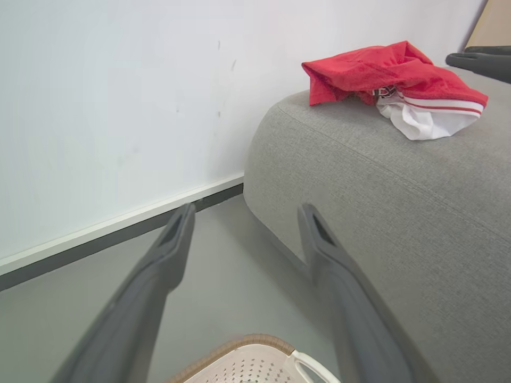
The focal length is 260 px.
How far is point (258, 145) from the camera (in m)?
0.450
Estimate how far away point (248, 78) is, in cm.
52.1
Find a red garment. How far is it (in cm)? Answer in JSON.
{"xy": [365, 69], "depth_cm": 32.2}
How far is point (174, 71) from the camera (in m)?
0.423
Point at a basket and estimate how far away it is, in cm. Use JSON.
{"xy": [256, 359], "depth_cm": 33.1}
